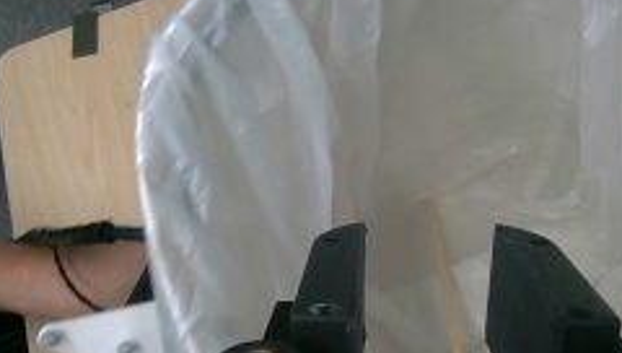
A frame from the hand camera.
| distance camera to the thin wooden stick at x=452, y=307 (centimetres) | 33.8 |
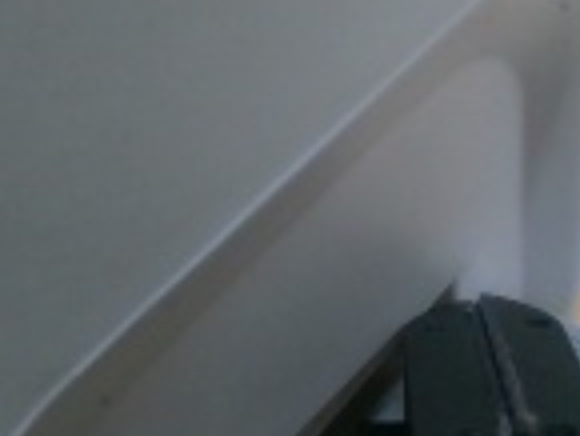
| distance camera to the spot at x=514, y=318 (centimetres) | 8.7 |
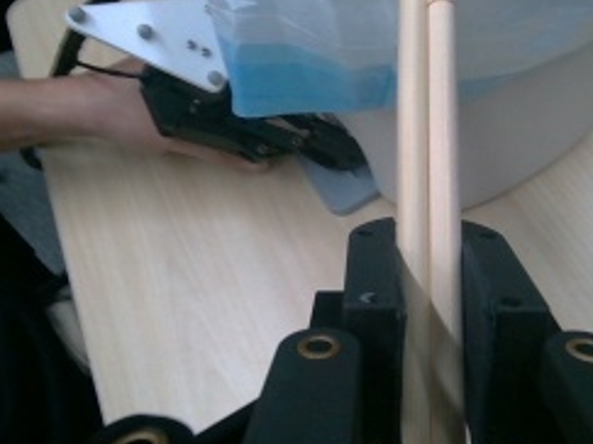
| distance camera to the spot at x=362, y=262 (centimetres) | 9.1 |
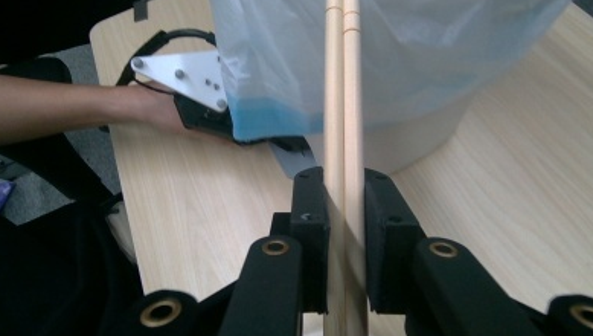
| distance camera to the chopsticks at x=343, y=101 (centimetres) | 11.1 |
